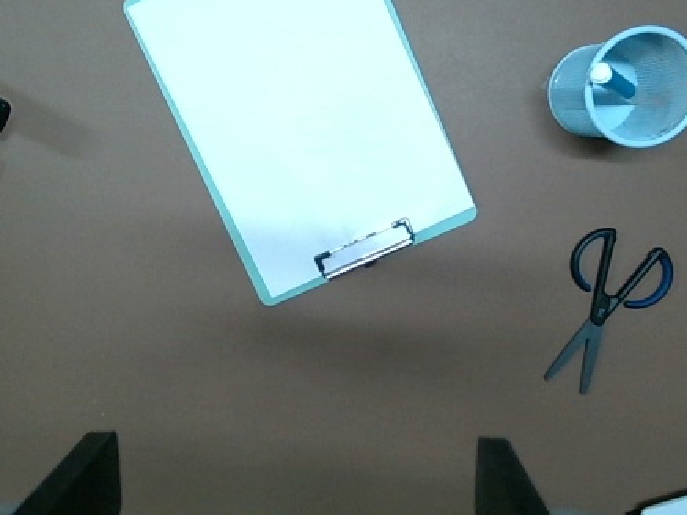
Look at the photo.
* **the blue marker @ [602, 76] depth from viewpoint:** 17.0in
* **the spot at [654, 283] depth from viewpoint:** 22.7in
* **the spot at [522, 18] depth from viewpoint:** 21.0in
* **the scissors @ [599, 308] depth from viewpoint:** 22.8in
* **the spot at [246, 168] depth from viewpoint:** 22.2in
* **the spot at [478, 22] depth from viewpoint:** 21.1in
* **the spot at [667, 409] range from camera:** 23.7in
